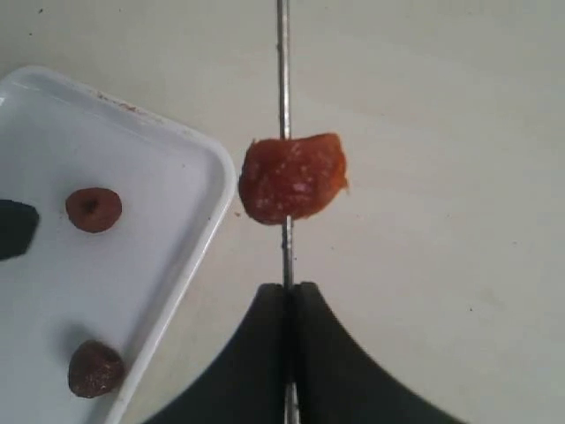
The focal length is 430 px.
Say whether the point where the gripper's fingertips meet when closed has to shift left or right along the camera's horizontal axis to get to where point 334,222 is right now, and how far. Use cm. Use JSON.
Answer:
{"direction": "right", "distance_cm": 2.8}

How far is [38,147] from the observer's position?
0.289 metres

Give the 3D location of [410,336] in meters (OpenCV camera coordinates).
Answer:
(0.064, 0.069, 0.214)

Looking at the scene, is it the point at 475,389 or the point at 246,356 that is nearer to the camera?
the point at 246,356

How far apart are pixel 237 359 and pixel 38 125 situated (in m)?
0.274

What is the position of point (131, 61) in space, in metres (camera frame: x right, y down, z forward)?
(-0.100, -0.089, 0.294)

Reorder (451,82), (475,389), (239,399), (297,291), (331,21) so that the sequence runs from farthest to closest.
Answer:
1. (331,21)
2. (451,82)
3. (475,389)
4. (297,291)
5. (239,399)

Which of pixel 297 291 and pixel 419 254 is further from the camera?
pixel 419 254

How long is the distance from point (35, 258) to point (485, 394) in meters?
0.257

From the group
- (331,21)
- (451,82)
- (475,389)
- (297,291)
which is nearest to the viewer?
(297,291)

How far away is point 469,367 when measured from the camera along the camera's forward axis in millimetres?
205

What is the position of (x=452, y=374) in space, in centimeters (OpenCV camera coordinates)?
(8.1, 8.5, 20.6)

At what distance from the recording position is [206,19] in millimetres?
290

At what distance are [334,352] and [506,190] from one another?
0.585 feet

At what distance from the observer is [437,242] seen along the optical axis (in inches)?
8.78

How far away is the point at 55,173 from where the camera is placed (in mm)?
281

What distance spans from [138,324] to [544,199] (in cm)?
22.2

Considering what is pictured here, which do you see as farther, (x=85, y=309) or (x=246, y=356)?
(x=85, y=309)

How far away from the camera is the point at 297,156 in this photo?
0.103 metres

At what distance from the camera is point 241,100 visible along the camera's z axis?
268 millimetres

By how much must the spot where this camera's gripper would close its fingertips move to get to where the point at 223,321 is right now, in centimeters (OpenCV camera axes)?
(-3.2, 3.5, 11.4)

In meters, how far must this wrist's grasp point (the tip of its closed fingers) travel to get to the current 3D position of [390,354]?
0.116

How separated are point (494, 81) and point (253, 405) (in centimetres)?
23.0

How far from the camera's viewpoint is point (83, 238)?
0.864ft

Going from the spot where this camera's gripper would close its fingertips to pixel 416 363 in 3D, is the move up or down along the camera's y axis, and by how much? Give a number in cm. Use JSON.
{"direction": "down", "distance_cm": 4.7}

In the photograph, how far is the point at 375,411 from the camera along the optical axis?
0.062 meters

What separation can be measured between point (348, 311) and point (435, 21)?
173 millimetres
